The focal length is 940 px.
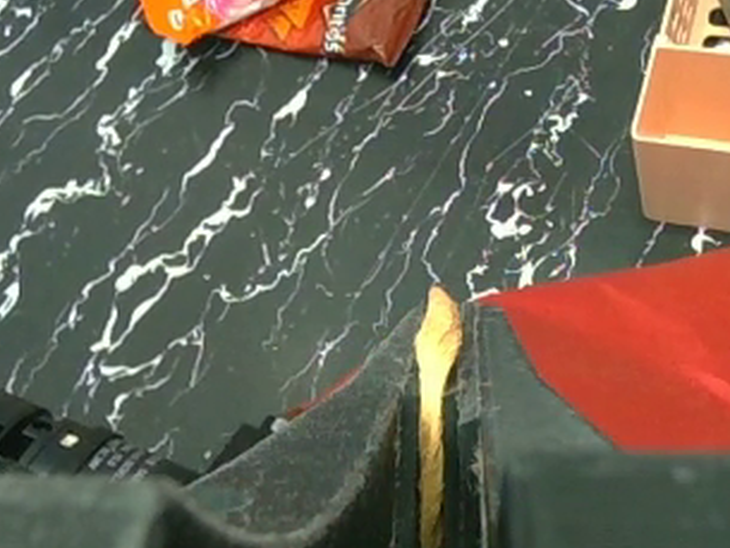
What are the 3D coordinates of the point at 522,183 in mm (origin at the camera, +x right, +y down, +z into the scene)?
(100, -57, 584)

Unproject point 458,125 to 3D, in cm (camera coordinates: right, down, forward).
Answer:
(6.2, -9.9, 61.9)

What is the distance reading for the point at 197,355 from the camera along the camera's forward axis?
1.986 feet

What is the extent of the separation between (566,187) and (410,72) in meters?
0.150

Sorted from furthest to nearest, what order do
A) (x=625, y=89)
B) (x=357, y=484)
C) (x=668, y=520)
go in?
(x=625, y=89)
(x=357, y=484)
(x=668, y=520)

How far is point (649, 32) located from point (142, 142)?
0.367 metres

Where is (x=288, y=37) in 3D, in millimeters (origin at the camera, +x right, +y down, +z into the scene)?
(-55, -173, 691)

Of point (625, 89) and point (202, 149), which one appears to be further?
point (202, 149)

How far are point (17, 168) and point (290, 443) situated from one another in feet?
2.250

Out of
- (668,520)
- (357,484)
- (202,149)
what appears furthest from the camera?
(202,149)

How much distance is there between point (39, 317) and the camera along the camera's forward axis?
0.658 meters

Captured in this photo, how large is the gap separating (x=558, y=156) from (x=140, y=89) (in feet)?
1.078

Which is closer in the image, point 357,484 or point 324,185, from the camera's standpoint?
point 357,484

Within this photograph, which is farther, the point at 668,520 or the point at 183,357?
the point at 183,357

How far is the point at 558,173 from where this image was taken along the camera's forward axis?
57.8cm

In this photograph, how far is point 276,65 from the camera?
69.3cm

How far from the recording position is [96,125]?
2.372 feet

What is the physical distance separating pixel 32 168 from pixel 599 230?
0.420m

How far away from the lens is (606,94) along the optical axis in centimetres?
59.3

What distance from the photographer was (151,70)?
0.731 meters

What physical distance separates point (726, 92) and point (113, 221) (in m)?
0.416

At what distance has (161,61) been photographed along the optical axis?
0.732m

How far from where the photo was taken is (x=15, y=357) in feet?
2.132
